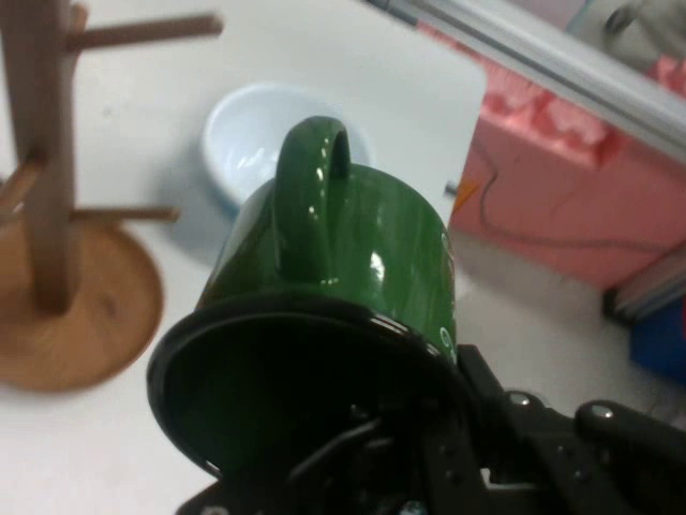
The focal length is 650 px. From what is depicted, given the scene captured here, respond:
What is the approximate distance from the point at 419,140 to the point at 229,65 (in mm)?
203

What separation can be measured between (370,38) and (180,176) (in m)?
0.293

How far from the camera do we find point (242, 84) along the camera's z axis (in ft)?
2.070

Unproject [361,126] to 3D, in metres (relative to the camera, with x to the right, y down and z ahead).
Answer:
(0.019, -0.132, 0.654)

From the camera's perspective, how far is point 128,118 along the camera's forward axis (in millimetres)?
570

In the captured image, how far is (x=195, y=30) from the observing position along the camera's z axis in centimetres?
24.7

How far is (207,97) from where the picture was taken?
1.999 feet

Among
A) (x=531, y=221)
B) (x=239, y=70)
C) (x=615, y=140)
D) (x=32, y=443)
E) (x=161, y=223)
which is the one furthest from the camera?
(x=531, y=221)

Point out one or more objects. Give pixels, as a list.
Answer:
- glossy green mug (355, 246)

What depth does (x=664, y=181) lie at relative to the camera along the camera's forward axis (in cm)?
108.8

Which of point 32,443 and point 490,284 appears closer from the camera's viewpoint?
point 32,443

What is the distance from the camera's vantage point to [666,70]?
1.066m

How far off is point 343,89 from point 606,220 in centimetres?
72.2

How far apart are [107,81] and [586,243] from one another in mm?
972

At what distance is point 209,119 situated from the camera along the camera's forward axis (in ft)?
1.702

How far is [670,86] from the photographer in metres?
1.042

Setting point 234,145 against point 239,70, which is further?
point 239,70

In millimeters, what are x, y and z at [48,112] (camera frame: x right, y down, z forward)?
(-127, -63, 282)
